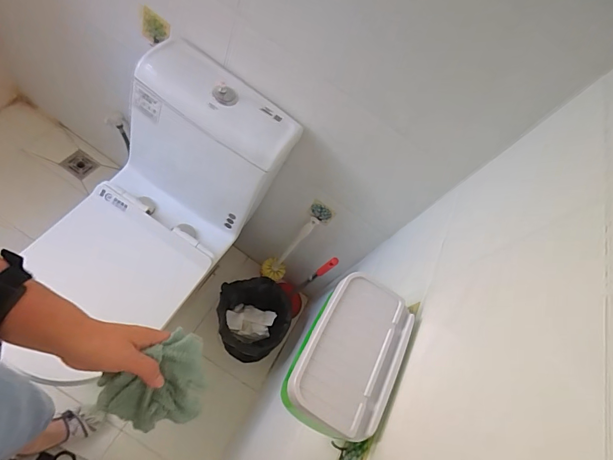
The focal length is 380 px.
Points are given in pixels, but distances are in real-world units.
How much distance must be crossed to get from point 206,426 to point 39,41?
1347 millimetres

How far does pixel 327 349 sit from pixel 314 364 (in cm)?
3.0

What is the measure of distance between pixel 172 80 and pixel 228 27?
0.178 m

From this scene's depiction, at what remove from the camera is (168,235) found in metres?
1.016

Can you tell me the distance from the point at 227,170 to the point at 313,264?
58.2 centimetres

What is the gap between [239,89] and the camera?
0.877 m

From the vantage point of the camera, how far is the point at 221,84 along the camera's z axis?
840mm

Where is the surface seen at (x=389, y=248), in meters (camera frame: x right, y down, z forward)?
(0.242, 0.055, 1.098)

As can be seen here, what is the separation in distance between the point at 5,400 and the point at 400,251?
2.938 ft

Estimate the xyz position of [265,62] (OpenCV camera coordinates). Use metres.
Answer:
(-0.098, -0.396, 0.892)

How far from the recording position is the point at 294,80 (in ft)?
2.926

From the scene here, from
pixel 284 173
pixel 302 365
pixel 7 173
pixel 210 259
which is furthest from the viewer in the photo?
pixel 7 173

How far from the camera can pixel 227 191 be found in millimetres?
978

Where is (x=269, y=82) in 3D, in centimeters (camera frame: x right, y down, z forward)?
(-9.2, -36.8, 94.1)

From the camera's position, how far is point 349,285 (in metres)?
0.580

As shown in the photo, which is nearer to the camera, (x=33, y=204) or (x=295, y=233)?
(x=295, y=233)

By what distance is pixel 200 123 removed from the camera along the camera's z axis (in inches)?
33.35

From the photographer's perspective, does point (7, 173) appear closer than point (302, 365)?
No

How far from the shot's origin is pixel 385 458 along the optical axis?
47.22 inches

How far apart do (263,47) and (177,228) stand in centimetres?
51.1

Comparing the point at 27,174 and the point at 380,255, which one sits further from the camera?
the point at 27,174

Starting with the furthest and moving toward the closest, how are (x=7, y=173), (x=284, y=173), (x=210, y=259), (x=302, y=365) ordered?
(x=7, y=173), (x=284, y=173), (x=210, y=259), (x=302, y=365)

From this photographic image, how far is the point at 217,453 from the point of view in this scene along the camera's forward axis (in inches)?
47.08
